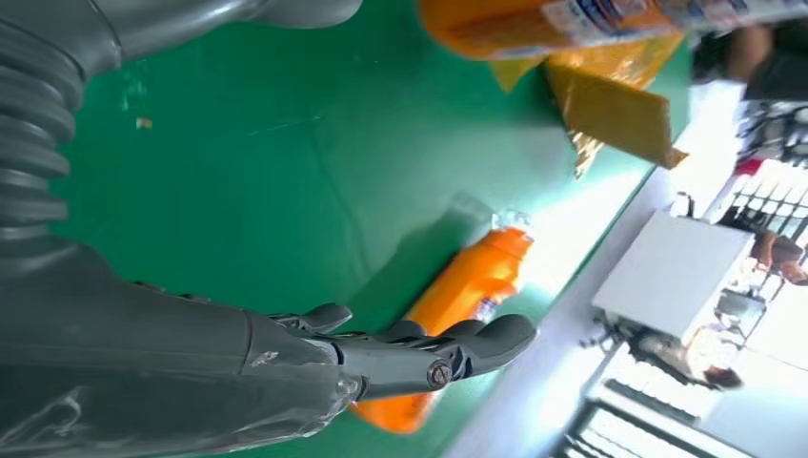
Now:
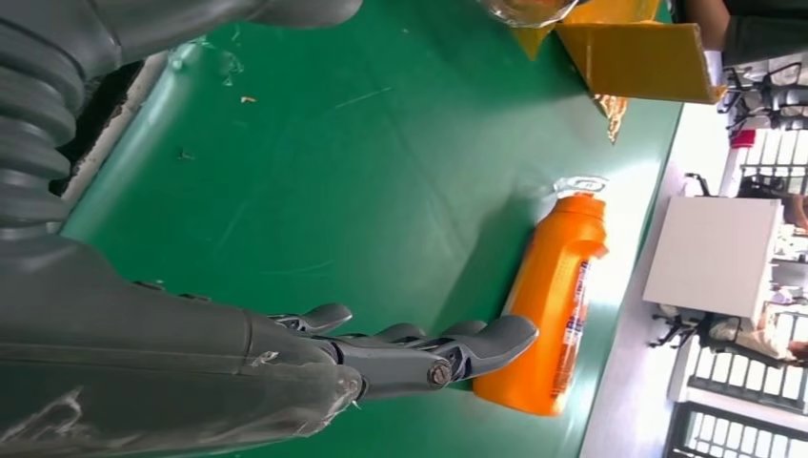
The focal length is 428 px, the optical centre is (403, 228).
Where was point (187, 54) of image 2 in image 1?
hidden
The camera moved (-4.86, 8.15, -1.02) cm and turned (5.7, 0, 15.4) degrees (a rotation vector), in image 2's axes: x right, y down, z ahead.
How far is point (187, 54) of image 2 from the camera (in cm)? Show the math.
In image 1: hidden, so can't triangulate
Depth by eye ≈ 20.1 cm
